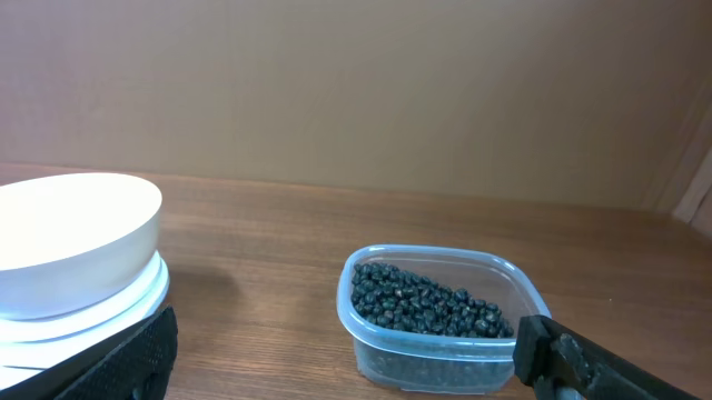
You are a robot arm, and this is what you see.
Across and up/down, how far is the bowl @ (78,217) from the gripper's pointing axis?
left 285mm, down 99mm
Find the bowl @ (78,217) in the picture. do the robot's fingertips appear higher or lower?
lower
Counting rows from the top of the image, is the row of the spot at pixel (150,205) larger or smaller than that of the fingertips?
smaller
